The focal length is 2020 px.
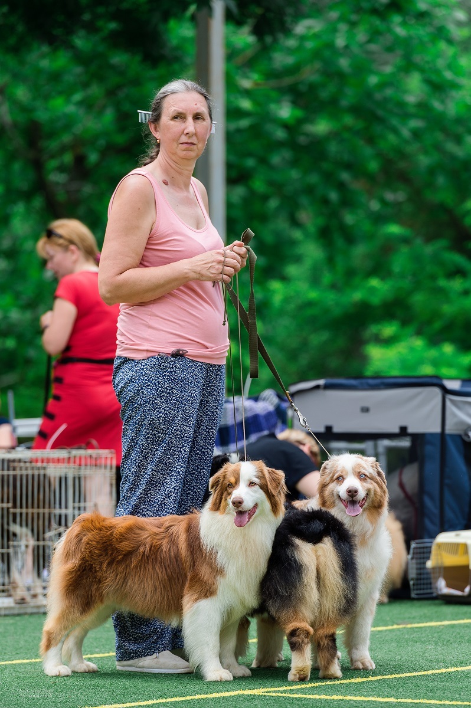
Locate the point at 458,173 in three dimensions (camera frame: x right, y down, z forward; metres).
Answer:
(3.57, -2.89, 32.22)

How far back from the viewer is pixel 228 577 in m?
7.64

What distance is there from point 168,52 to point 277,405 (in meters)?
8.19

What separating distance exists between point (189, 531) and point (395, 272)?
3465 cm

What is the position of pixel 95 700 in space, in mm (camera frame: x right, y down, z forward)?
(-469, 1164, 6781)

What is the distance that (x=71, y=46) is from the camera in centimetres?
1989

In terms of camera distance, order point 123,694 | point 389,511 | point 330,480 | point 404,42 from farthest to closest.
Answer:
point 404,42, point 389,511, point 330,480, point 123,694

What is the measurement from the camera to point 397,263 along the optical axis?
41.6 meters

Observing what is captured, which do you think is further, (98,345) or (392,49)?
(392,49)

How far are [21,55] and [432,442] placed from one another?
13.1 meters

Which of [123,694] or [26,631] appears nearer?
[123,694]

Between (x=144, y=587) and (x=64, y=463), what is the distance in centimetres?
463

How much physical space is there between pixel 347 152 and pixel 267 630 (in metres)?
20.3

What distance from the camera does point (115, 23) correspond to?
69.6 ft

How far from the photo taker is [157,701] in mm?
6621

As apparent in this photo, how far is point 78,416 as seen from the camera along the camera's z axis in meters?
12.5

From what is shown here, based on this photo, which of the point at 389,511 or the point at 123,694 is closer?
the point at 123,694

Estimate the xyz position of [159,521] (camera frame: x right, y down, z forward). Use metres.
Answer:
(-0.30, 0.67, 8.01)

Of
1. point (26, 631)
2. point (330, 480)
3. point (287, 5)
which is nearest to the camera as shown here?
point (330, 480)

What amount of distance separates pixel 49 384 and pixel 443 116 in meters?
15.5

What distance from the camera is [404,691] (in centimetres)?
690

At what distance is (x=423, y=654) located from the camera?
28.5ft

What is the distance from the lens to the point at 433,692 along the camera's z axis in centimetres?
679
